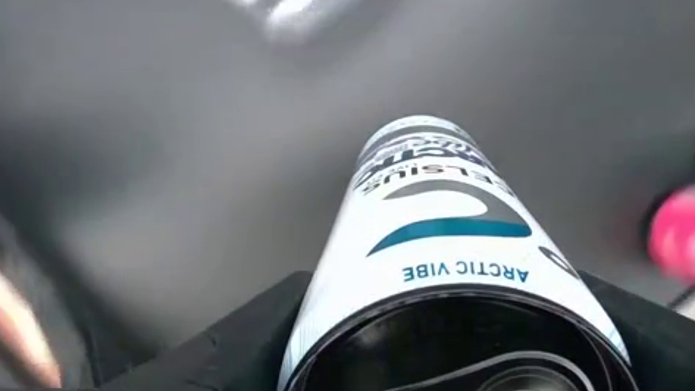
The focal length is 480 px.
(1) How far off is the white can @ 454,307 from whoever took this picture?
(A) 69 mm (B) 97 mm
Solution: A
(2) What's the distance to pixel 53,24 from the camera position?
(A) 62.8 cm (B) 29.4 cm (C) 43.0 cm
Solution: B
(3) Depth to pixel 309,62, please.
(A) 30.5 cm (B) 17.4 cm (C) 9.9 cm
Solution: A
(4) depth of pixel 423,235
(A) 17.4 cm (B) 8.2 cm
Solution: B
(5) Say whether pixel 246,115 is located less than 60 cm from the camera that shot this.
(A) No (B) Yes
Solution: B
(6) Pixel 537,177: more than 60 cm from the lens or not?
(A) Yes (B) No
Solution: B
